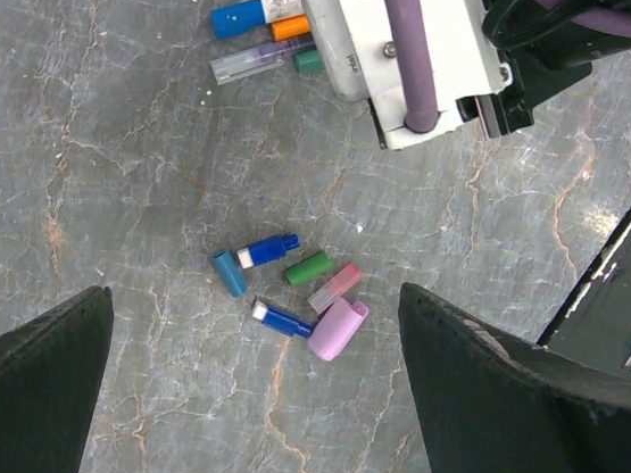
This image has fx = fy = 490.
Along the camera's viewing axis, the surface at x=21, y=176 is 11.4 inches out.
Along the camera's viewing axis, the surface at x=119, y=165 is 11.8 inches out.
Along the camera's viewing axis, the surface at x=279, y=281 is 13.1 inches out.
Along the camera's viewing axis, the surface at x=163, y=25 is 11.4 inches out.
